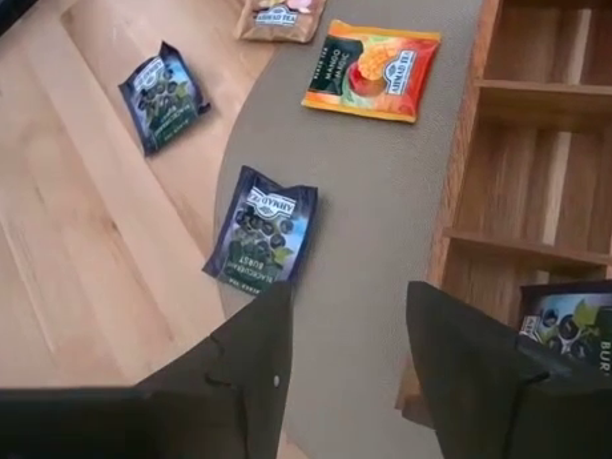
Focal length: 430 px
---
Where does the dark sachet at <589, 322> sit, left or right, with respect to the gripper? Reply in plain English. The dark sachet at <589, 322> is positioned to the gripper's right.
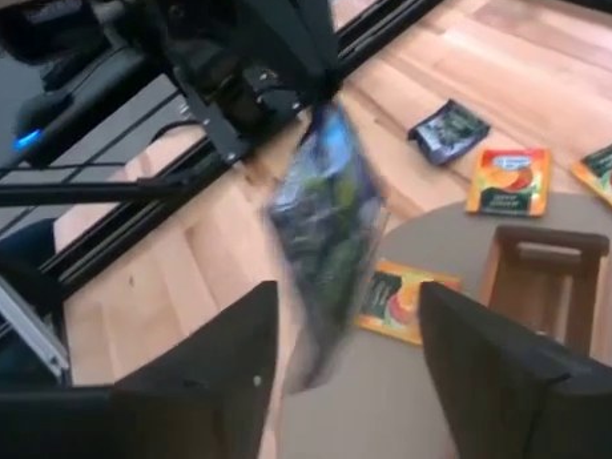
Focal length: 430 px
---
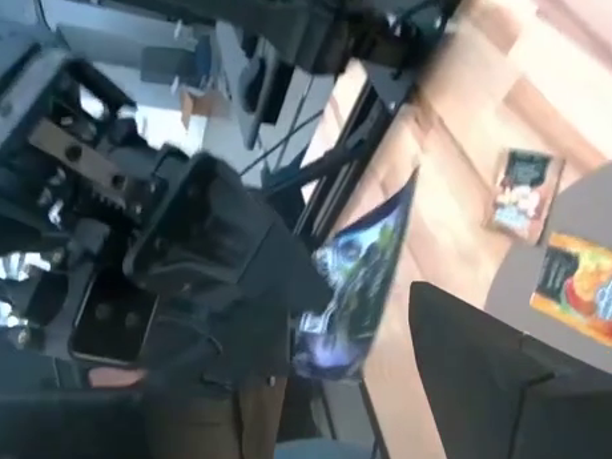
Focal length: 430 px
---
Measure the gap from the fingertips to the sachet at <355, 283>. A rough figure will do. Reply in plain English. The distance separating the sachet at <355, 283> from the fingertips is 0.04 meters.
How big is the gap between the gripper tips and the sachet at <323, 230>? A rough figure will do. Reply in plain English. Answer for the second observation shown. The distance separating the sachet at <323, 230> from the fingertips is 0.02 meters.
